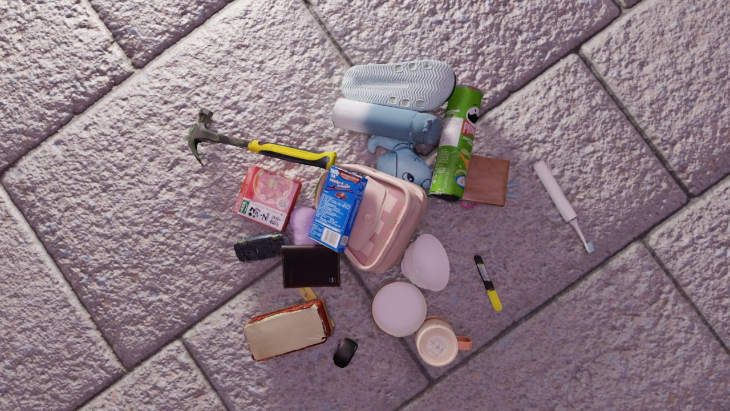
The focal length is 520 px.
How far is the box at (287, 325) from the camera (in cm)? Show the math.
Edges: (247, 342), (329, 318)
True size across the line of sight ≈ 17.7 cm
Size in the image = √((329 − 247)² + (342 − 318)²) = 85 px
Distance from the camera = focal length × true size ÷ size in the image = 520 × 17.7 ÷ 85 = 108.3 cm
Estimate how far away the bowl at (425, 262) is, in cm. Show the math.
Edges: (426, 233), (426, 289)
True size across the line of sight ≈ 11.6 cm
Size in the image = 289 − 233 = 56 px
Distance from the camera = focal length × true size ÷ size in the image = 520 × 11.6 ÷ 56 = 107.7 cm
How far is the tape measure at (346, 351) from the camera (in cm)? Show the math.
Edges: (352, 339), (338, 366)
True size across the line of sight ≈ 6.4 cm
Size in the image = √((352 − 338)² + (366 − 339)²) = 30 px
Distance from the camera = focal length × true size ÷ size in the image = 520 × 6.4 ÷ 30 = 110.9 cm
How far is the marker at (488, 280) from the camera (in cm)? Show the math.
Edges: (476, 254), (499, 311)
True size across the line of sight ≈ 12.8 cm
Size in the image = √((499 − 476)² + (311 − 254)²) = 61 px
Distance from the camera = focal length × true size ÷ size in the image = 520 × 12.8 ÷ 61 = 109.1 cm
